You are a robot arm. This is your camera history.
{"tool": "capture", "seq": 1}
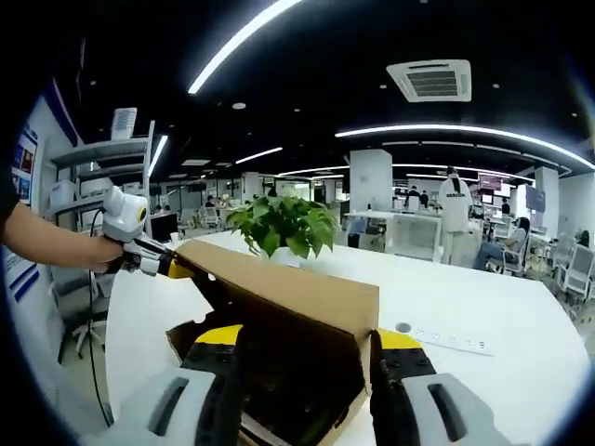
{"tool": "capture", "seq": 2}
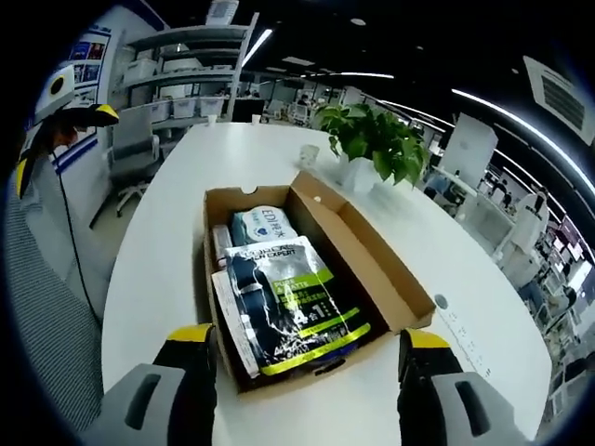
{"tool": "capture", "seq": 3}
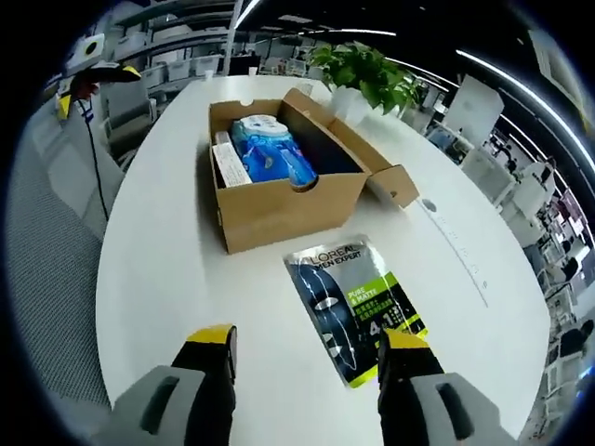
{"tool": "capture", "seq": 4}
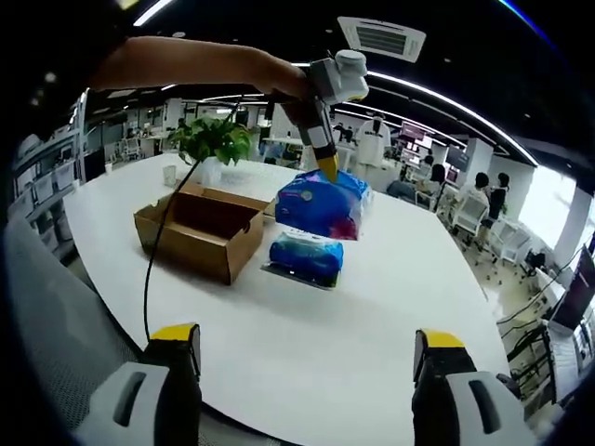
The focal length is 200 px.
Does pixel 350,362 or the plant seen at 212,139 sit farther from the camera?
The plant seen at 212,139

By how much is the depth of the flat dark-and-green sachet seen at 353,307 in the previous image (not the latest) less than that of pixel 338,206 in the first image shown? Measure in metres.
5.65 metres

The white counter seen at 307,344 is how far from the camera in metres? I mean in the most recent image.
About 0.27 metres

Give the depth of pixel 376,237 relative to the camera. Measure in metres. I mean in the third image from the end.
About 0.37 metres

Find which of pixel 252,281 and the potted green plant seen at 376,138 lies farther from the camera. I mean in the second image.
The potted green plant seen at 376,138

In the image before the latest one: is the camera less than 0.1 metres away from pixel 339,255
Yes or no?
No

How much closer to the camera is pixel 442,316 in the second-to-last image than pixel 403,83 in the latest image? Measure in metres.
2.57 metres

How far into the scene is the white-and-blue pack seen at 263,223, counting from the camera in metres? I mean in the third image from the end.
About 0.29 metres

